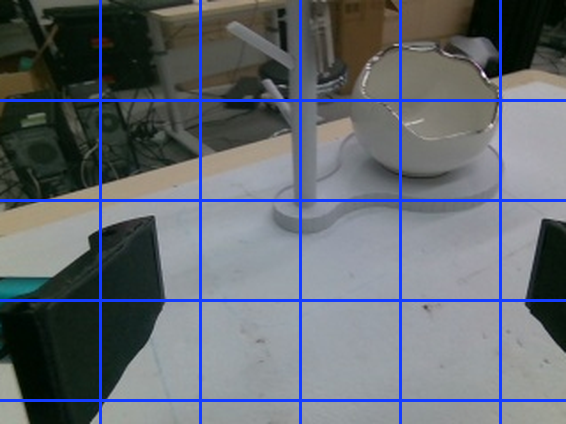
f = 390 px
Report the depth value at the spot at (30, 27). 230.6 centimeters
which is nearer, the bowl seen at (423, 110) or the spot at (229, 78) the bowl seen at (423, 110)
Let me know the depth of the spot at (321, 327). 25.1 centimeters
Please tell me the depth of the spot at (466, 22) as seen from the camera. 261.3 centimeters
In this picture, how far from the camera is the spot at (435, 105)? 39.0 centimeters
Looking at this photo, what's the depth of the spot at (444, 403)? 20.5 centimeters
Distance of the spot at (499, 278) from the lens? 27.4 centimeters
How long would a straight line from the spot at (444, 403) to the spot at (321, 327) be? 8.4 centimeters
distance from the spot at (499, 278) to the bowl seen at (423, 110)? 20.1 centimeters
